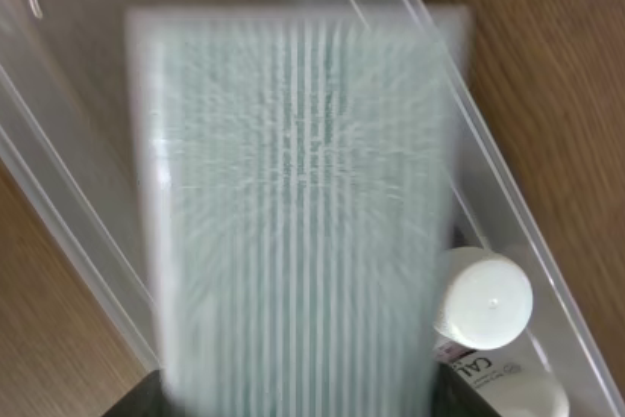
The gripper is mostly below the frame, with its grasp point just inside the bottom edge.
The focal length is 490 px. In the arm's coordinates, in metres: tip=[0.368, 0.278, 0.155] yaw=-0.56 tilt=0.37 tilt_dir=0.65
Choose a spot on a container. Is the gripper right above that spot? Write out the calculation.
Container: at (14, 8)
Spot straight below the gripper: (276, 397)
Offset right in the image ≈ -0.106 m
Offset up in the image ≈ 0.122 m
Image right, in the arm's axes = (cos(yaw), sin(yaw)) = (cos(-0.56), sin(-0.56)) = (0.847, -0.531)
Image up, in the arm's axes = (-sin(yaw), cos(yaw)) = (0.531, 0.847)
Move = offset right × image right + offset up × image up = -0.106 × (0.847, -0.531) + 0.122 × (0.531, 0.847) = (-0.025, 0.160) m
New position = tip + move = (0.368, 0.278) + (-0.025, 0.160) = (0.343, 0.438) m
Distance to move = √((-0.025)² + 0.160²) = 0.162 m
Lined up (within 0.02 m)? 0.162 ≥ 0.02, so no
